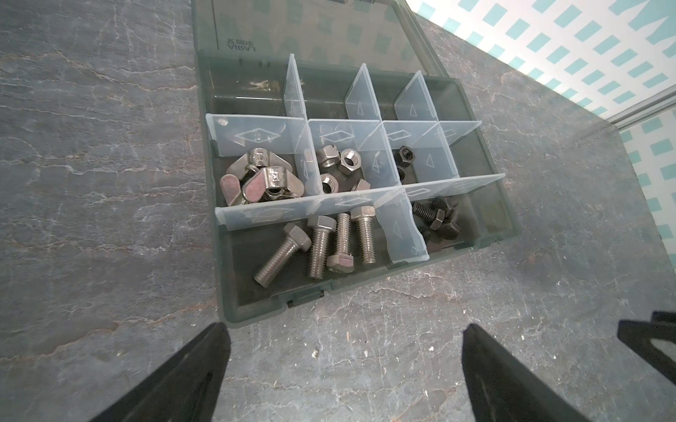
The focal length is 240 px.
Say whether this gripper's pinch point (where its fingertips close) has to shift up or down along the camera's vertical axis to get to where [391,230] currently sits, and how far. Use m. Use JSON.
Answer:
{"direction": "up", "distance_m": 0.027}

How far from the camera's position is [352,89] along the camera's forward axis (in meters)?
0.263

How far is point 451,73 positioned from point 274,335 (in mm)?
436

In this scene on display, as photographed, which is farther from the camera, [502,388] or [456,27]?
[456,27]

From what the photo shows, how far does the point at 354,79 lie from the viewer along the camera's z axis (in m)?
0.255

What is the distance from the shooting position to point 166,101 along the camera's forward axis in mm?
214

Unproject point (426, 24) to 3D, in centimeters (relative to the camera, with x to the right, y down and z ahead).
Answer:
(14.8, -29.6, 41.5)

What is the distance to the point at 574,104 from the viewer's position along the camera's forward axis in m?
0.542

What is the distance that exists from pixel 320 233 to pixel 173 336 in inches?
4.92

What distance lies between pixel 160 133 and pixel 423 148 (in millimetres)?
261

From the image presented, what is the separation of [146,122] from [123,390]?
18.6cm

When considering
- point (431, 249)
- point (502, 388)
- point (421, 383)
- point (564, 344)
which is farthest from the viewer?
point (564, 344)

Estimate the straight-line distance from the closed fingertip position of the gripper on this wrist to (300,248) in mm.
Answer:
111

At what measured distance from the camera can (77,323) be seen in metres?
0.151

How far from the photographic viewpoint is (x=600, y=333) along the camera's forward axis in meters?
0.328

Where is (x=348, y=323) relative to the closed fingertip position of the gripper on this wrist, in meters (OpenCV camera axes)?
(0.006, 0.049, 0.116)

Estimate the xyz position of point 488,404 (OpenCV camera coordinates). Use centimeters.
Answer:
(4.6, 6.0, 7.5)

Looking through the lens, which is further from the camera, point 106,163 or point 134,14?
point 134,14

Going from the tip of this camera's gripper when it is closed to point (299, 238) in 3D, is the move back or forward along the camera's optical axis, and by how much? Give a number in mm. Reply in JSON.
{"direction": "forward", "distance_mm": 98}

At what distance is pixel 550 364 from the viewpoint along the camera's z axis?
27.9cm

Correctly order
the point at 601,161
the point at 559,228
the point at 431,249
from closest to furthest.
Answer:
the point at 431,249, the point at 559,228, the point at 601,161

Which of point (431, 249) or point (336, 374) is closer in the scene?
point (336, 374)

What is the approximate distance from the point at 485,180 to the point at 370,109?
0.484 ft

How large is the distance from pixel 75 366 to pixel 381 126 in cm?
26.8

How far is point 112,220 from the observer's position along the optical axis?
17.3 cm

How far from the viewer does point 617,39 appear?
1.520ft

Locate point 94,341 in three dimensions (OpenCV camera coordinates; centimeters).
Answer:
(-15.9, 8.3, 15.1)
